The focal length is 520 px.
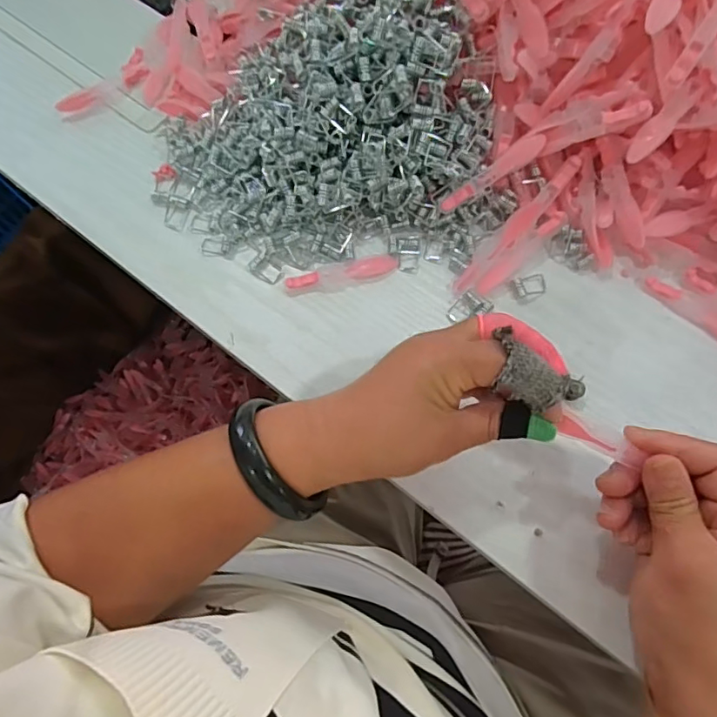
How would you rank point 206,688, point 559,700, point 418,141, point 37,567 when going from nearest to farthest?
1. point 206,688
2. point 37,567
3. point 418,141
4. point 559,700

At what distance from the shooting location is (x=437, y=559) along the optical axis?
50.2 centimetres

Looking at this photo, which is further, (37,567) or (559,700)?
(559,700)

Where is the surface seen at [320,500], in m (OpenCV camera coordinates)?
(-0.021, 0.079, 0.289)

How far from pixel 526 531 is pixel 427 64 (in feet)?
0.990

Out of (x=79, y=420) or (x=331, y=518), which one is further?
(x=79, y=420)

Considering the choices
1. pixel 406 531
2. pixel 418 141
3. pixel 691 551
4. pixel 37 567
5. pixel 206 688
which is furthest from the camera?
pixel 406 531

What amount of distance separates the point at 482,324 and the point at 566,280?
125 mm

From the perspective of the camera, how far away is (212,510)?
0.271 metres

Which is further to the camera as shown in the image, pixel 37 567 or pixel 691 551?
pixel 37 567

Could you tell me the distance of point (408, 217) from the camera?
367 millimetres

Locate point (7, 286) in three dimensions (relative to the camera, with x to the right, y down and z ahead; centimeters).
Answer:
(-53.7, -11.0, 79.9)

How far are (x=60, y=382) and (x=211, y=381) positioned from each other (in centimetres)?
28.6

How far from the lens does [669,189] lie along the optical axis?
1.100 ft

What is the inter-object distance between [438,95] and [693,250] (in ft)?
0.664

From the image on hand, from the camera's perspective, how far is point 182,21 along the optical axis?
431 millimetres

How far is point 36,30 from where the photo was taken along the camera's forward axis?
0.457 metres

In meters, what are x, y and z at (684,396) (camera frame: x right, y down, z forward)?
(0.207, 0.024, 0.333)

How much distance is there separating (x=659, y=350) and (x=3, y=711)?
0.373 metres

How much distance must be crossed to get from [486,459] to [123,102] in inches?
15.45

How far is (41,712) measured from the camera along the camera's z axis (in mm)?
165

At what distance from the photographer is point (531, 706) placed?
0.393 metres

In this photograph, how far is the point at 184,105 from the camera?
1.347 ft
